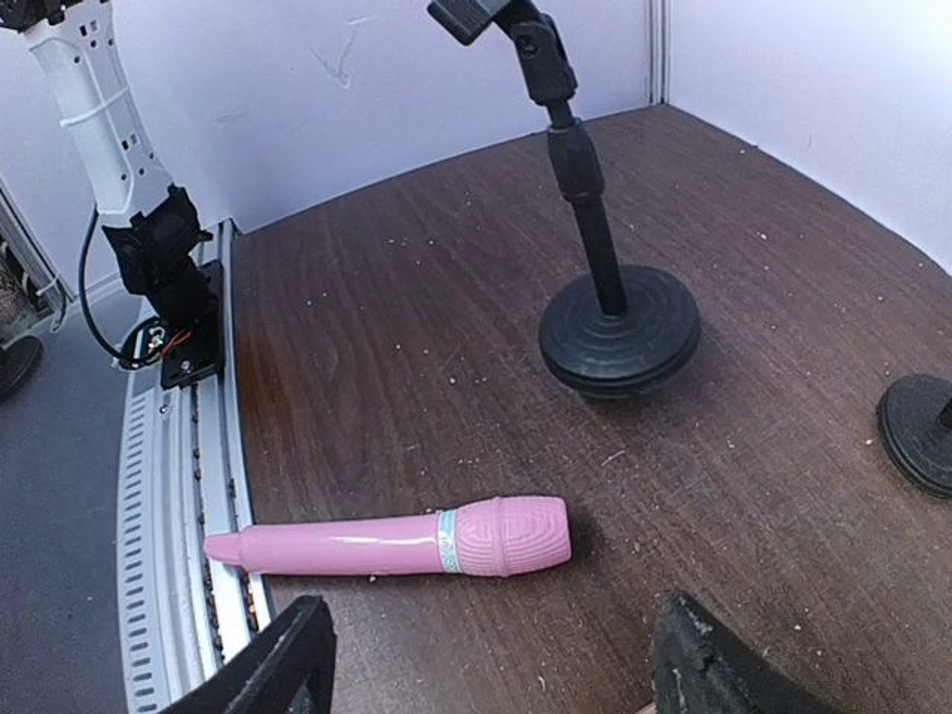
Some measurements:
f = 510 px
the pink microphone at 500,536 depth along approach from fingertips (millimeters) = 128
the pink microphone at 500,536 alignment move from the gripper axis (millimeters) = right 7, then down 99
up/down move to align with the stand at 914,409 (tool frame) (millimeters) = down 62
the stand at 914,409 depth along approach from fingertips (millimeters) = 175
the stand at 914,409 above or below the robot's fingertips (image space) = above
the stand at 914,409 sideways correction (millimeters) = right 315
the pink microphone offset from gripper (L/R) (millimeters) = right 7
